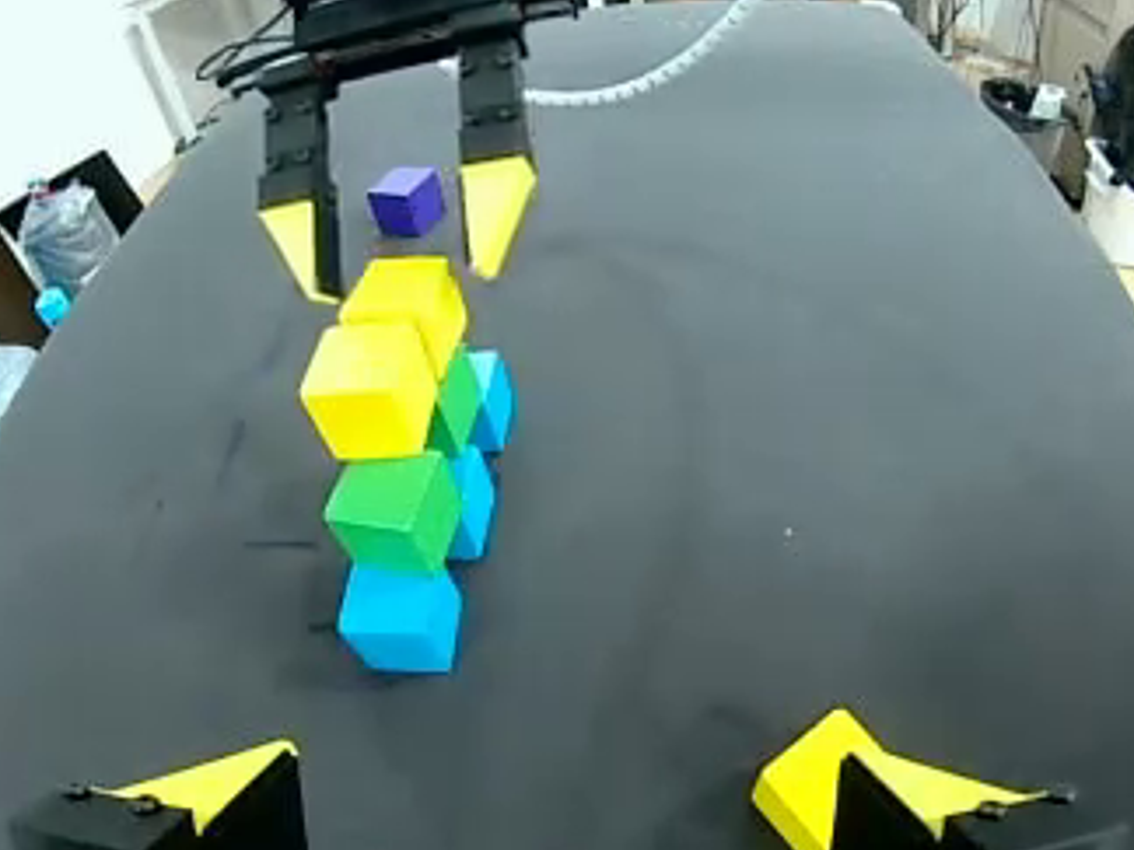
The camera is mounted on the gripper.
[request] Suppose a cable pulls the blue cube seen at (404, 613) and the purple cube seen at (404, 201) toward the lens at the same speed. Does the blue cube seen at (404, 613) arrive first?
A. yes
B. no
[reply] A
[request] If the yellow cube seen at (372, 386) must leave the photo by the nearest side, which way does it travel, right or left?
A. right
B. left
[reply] B
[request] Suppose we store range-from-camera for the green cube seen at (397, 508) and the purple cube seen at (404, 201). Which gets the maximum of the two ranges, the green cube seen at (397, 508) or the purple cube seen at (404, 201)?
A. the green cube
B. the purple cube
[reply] B
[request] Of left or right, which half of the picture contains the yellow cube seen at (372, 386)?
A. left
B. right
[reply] A
